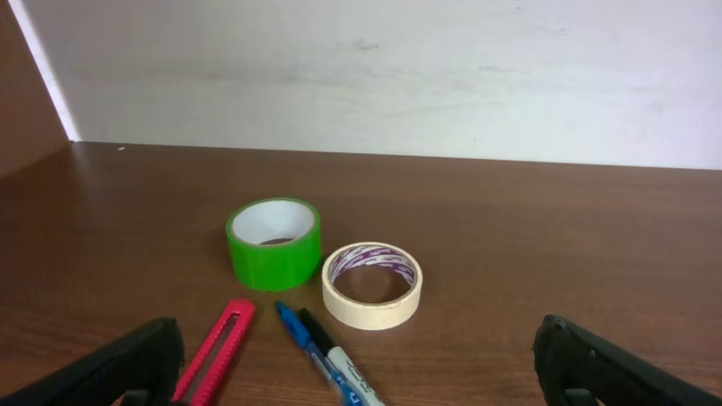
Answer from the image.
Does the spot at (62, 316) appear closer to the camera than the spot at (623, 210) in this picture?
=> Yes.
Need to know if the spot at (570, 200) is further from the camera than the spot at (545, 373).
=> Yes.
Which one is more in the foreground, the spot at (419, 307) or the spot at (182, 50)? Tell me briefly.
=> The spot at (419, 307) is closer.
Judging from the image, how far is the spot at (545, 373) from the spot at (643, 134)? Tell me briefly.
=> Looks like 64.5 cm.
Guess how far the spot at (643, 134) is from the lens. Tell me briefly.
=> Its depth is about 57.3 cm.
